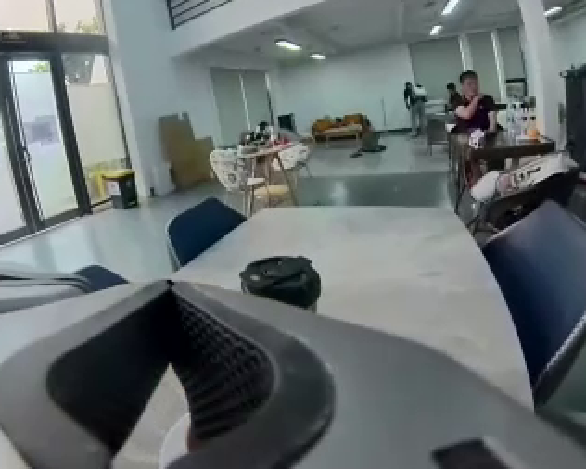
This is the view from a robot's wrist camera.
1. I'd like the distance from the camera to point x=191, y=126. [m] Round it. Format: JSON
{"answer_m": 4.4}
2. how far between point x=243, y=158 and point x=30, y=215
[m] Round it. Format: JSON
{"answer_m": 2.9}
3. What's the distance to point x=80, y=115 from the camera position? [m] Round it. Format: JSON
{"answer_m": 2.9}
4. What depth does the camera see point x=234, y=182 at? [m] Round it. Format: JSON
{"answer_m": 2.3}
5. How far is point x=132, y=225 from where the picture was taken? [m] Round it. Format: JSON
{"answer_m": 3.1}
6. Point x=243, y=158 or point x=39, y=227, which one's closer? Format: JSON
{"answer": "point x=243, y=158"}
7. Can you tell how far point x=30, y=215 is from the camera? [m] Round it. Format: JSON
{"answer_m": 2.5}
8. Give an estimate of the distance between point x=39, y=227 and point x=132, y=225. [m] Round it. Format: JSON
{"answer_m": 1.3}
